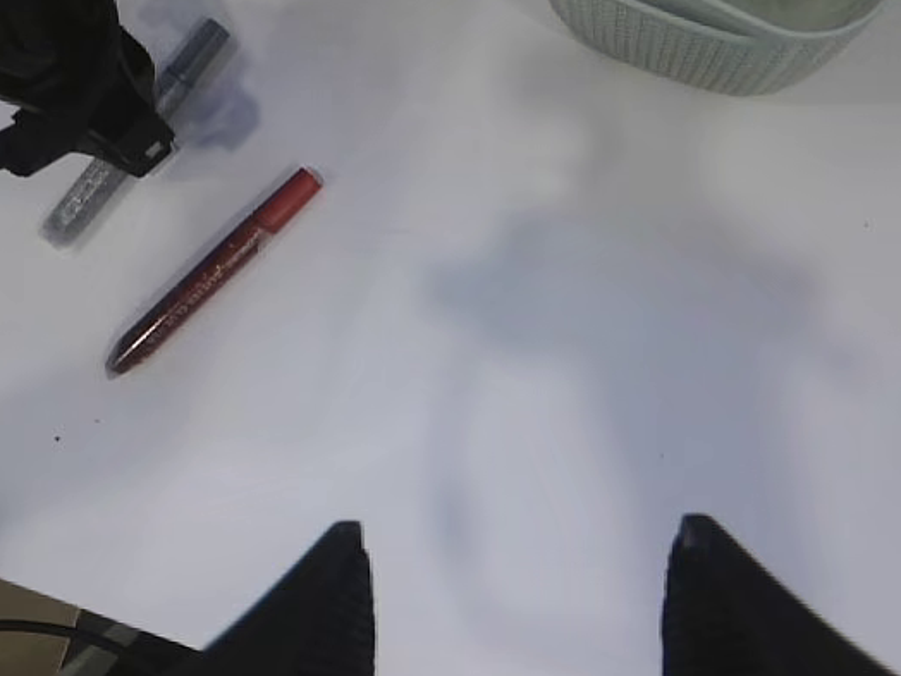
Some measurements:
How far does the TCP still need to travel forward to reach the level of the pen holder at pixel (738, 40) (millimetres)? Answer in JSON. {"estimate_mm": 243}
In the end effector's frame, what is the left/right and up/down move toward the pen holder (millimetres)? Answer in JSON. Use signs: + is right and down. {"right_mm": 90, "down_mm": -52}
